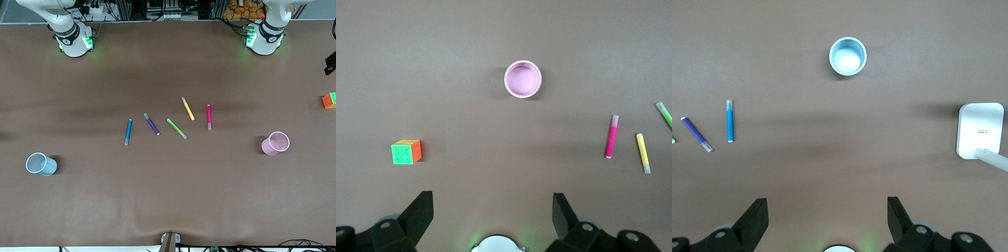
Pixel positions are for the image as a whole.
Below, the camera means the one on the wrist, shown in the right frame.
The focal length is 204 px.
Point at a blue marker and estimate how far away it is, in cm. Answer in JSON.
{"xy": [730, 120], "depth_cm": 62.2}
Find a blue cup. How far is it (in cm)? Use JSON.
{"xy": [848, 57], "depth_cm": 57.3}
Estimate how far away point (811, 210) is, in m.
0.68
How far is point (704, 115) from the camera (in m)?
0.63
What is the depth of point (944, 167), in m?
0.63
